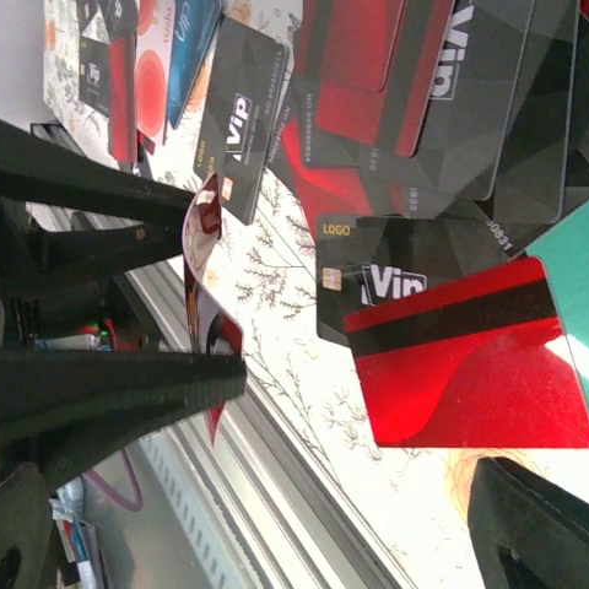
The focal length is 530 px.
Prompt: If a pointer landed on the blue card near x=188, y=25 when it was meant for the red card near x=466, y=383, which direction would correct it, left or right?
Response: right

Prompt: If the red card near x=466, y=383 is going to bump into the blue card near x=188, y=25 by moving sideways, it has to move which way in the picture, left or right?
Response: left

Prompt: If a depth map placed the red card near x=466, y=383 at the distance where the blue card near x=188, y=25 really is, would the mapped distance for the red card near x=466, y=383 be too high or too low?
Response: too high

